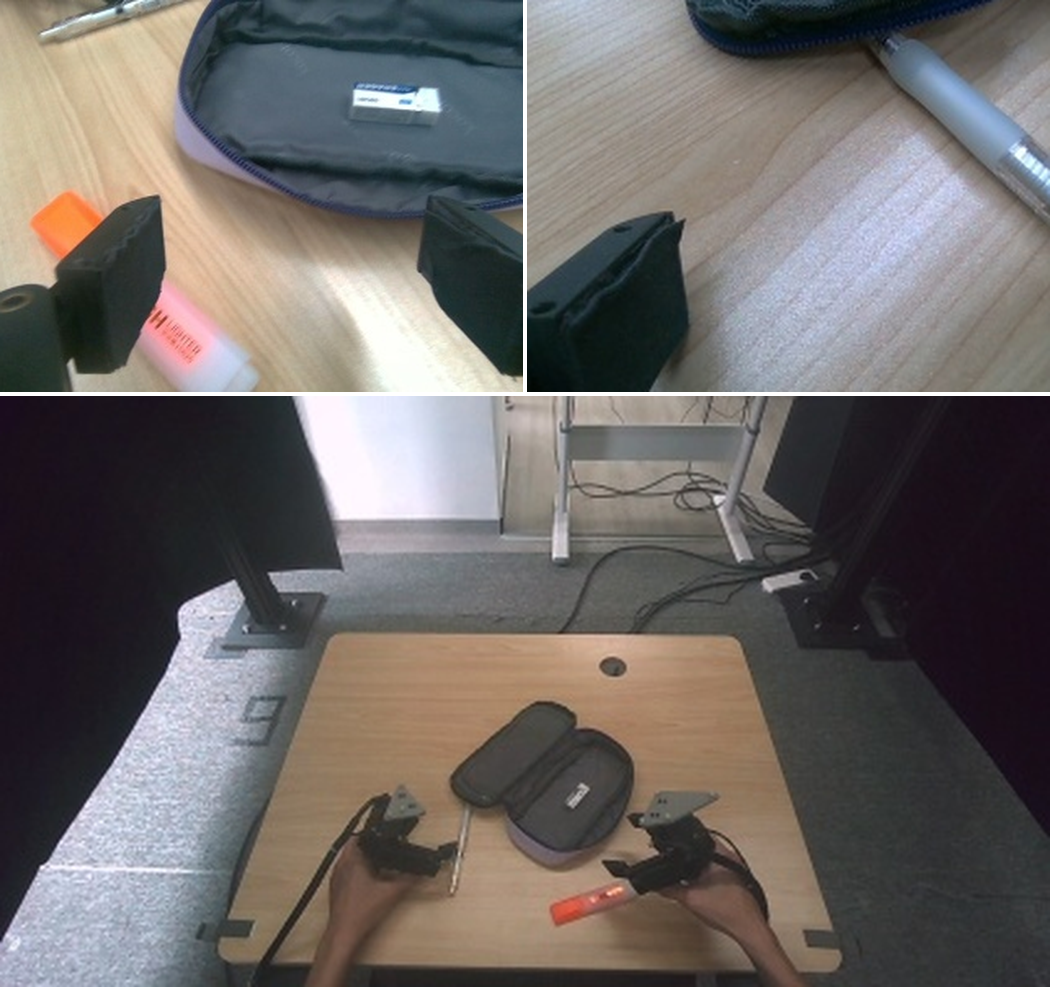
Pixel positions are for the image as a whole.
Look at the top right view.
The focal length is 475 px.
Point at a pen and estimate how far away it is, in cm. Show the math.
Pixel: (985, 127)
Endpoints: (971, 153), (1006, 113)
Span in the image = sqrt((1006 - 971)^2 + (153 - 113)^2) = 53 px
Actual span: about 1.2 cm
Distance = focal length * actual span / span in the image = 475 * 1.2 / 53 = 10.8 cm
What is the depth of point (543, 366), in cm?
6.0
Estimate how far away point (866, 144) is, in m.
0.118
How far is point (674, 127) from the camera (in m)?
0.120
